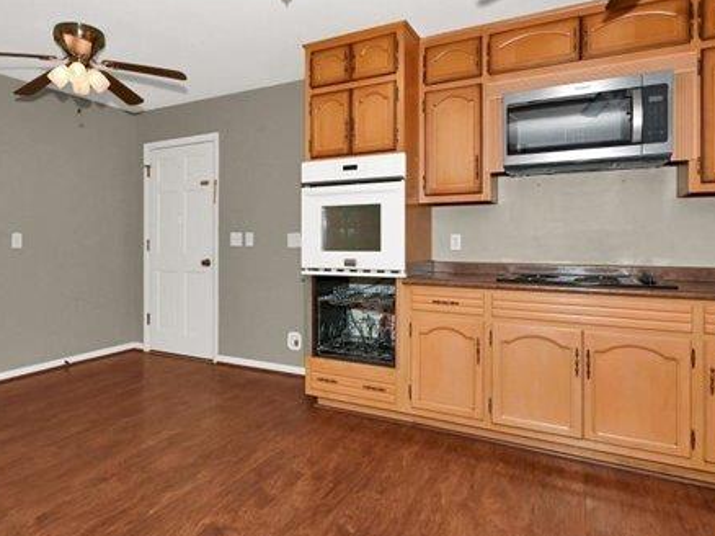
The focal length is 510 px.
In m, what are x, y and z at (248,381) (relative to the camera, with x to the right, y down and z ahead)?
(-0.90, 0.92, 4.09)

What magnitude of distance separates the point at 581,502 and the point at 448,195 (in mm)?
1805

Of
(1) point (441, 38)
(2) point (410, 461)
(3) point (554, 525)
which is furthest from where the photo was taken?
(1) point (441, 38)

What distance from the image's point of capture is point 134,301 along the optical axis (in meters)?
4.97

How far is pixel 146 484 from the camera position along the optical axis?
2.36 m

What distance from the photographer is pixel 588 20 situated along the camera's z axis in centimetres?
299

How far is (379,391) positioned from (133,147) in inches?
139

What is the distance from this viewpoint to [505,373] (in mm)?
3000

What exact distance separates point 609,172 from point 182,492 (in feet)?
9.88

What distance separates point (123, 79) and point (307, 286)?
2306 mm

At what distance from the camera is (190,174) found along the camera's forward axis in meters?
4.72

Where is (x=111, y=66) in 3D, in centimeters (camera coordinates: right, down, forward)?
(-129, -106, 248)

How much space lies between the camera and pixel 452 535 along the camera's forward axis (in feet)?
6.98

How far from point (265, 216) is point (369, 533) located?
2.87 metres

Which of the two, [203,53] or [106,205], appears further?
[106,205]

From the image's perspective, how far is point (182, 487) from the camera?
236 centimetres

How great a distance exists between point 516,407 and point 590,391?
1.25ft

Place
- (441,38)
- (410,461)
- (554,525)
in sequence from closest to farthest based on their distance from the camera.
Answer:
(554,525) → (410,461) → (441,38)

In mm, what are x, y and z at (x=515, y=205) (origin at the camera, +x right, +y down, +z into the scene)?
(1025, -424, 3504)

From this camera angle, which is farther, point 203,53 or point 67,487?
point 203,53

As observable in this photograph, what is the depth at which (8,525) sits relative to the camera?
6.44 feet

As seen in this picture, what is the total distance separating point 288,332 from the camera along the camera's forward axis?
4.32 m
